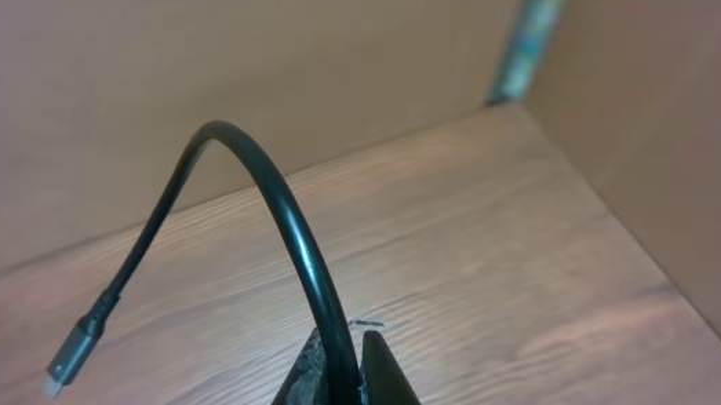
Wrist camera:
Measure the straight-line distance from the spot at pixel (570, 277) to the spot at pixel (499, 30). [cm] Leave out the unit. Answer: 36.6
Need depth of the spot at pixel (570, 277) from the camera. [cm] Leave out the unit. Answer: 62.2
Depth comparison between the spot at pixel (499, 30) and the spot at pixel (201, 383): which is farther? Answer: spot at pixel (499, 30)
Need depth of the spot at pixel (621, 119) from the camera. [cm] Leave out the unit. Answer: 60.3
